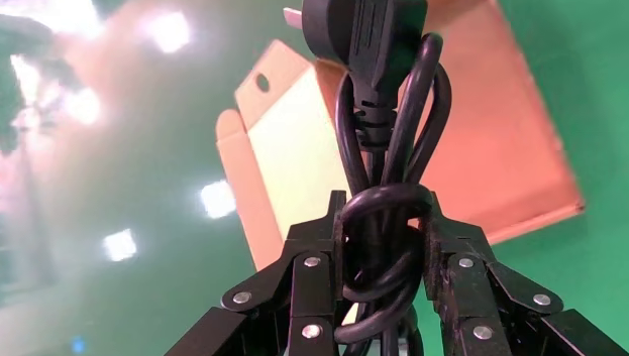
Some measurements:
- What is the distance between the camera and the spot at x=127, y=70? Round it. Tell me briefly.
- Looks like 0.68 metres.
- Has the spot at x=627, y=86 got more than 0.73 metres of space between it and the camera?
- No
- Where along the depth axis is the spot at x=592, y=120, counting from the camera? Round it. Answer in a sentence.
- It's about 0.34 metres away.
- Along the viewing direction, how far away is the spot at x=250, y=220? Round it. Tell me briefly.
- Depth: 0.54 metres.
- Could you work out the distance between the spot at x=250, y=220 and the spot at x=468, y=112? Round it. Tell me briefly.
- Around 0.29 metres.
- Which sits further from the lens, the spot at x=475, y=117 or the spot at x=496, y=336? Answer in a sentence.
- The spot at x=475, y=117, it's more distant.
- Find the distance between the spot at x=468, y=112 and the camera. Round it. Tell me briefly.
- Looks like 0.40 metres.
- how far is the spot at x=592, y=120 from the spot at x=127, y=70 in real life
Round it. Tell me briefly.
- Straight line: 0.62 metres.
